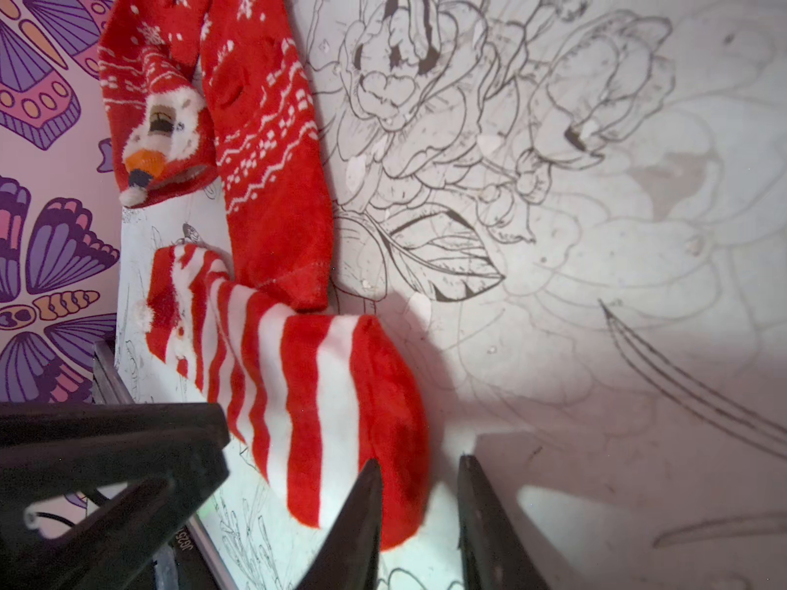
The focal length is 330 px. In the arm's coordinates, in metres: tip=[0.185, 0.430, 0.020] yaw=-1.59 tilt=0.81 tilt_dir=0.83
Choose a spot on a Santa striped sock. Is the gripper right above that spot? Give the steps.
Santa striped sock: at (311, 382)
Where the gripper would land: (442, 465)
Gap right in the picture ≈ -0.043 m
Gap up in the picture ≈ 0.021 m
Picture right, in the arm's axes = (cos(yaw), sin(yaw)) = (cos(-1.59), sin(-1.59)) = (-0.019, -1.000)
Picture up, in the arm's axes = (-sin(yaw), cos(yaw)) = (1.000, -0.019)
Move = gap right × picture right + gap up × picture up = -0.043 × (-0.019, -1.000) + 0.021 × (1.000, -0.019) = (0.022, 0.043) m
Goal = tip + move = (0.185, 0.430) + (0.022, 0.043) = (0.207, 0.473) m
Distance to move = √(0.022² + 0.043²) = 0.048 m
Lined up (within 0.02 m)? 0.048 ≥ 0.02, so no
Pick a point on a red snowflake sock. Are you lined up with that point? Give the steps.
Red snowflake sock: at (258, 99)
Where the gripper would land: (442, 465)
Gap right in the picture ≈ -0.101 m
Gap up in the picture ≈ 0.139 m
Picture right, in the arm's axes = (cos(yaw), sin(yaw)) = (cos(-1.59), sin(-1.59)) = (-0.019, -1.000)
Picture up, in the arm's axes = (-sin(yaw), cos(yaw)) = (1.000, -0.019)
Move = gap right × picture right + gap up × picture up = -0.101 × (-0.019, -1.000) + 0.139 × (1.000, -0.019) = (0.141, 0.098) m
Goal = tip + move = (0.185, 0.430) + (0.141, 0.098) = (0.326, 0.528) m
Distance to move = √(0.141² + 0.098²) = 0.172 m
Lined up (within 0.02 m)? 0.172 ≥ 0.02, so no
